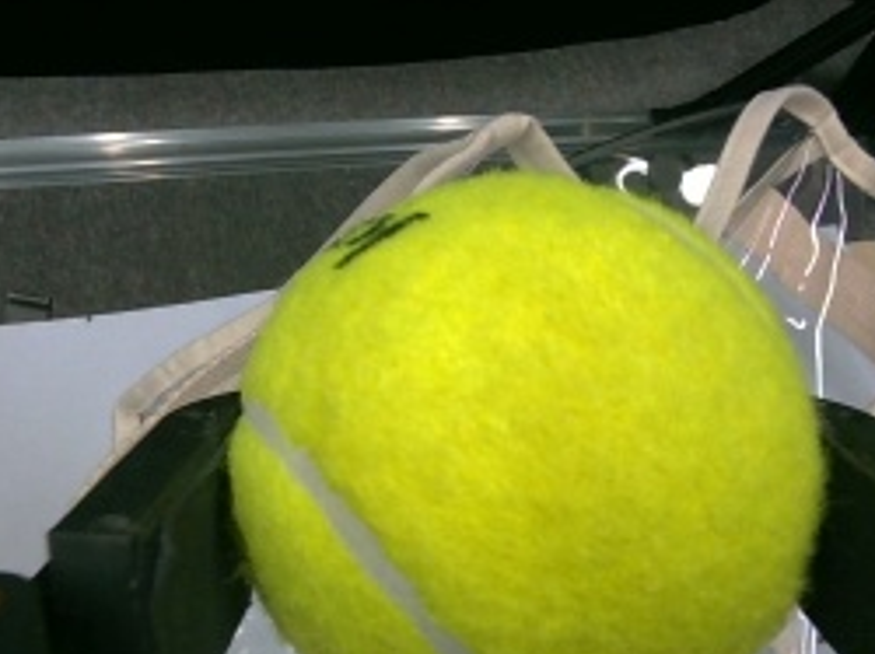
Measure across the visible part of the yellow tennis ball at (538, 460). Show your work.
Actual span ≈ 5.9 cm
Edge pixels: (268, 605), (781, 331)
Span in pixels = √((781 - 268)² + (605 - 331)²) = 582 px
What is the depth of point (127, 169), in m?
1.18
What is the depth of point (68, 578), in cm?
6.7
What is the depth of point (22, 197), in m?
1.15
